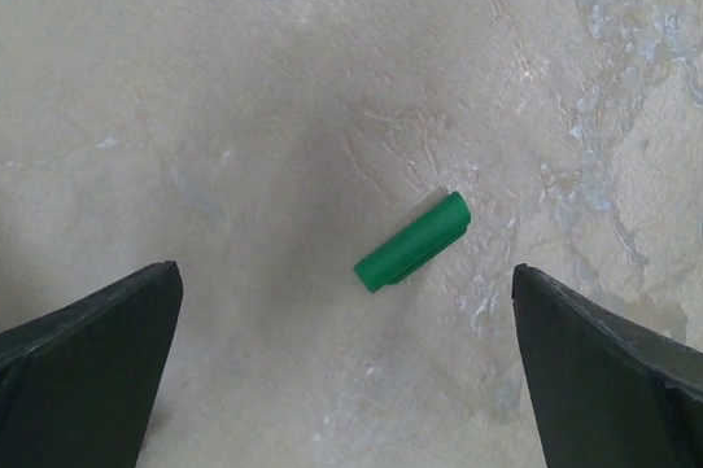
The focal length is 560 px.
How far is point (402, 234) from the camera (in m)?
0.18
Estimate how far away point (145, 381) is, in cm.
12.6
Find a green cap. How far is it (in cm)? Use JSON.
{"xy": [415, 245], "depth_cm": 18.2}
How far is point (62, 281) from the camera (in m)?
0.17
